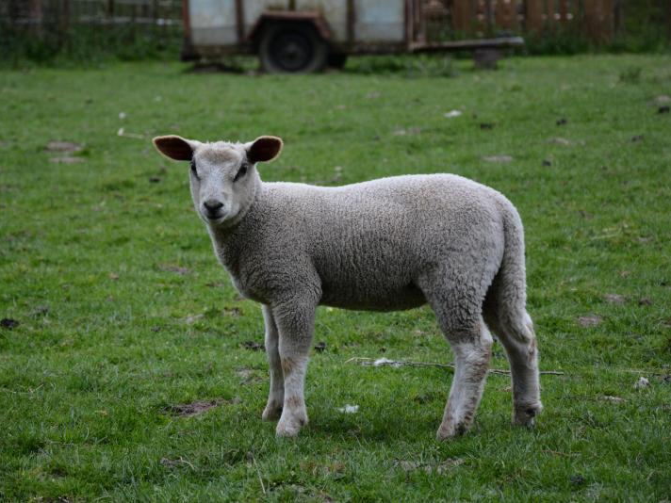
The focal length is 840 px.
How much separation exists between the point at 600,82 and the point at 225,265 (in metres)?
13.5

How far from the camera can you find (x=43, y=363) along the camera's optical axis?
22.8 ft

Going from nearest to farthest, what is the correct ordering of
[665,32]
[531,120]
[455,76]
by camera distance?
[531,120] → [455,76] → [665,32]

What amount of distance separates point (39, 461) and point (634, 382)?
4173 mm

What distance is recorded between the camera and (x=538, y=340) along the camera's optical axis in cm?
725

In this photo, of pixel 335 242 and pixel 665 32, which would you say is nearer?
pixel 335 242

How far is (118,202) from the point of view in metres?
11.8

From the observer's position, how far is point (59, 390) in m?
6.40

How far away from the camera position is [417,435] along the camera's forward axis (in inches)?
214

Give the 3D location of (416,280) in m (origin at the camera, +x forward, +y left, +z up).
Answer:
(5.50, -0.52, -0.19)

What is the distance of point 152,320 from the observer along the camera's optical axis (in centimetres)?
801

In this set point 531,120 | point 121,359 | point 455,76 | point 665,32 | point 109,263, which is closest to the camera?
point 121,359

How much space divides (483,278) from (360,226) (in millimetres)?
885

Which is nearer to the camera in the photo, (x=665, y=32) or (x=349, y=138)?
(x=349, y=138)

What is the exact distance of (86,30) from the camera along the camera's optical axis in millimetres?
26557

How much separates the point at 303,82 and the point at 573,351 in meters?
14.1

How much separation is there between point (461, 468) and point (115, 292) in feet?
16.4

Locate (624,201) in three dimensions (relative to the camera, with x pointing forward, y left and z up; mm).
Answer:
(10454, -3567, 623)

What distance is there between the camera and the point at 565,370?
261 inches

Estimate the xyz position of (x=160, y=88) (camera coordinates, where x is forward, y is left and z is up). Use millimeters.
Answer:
(19973, 4140, 3872)

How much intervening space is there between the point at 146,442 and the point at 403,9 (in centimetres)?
1815

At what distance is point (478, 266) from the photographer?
5319 mm

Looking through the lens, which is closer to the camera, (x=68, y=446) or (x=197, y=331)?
(x=68, y=446)
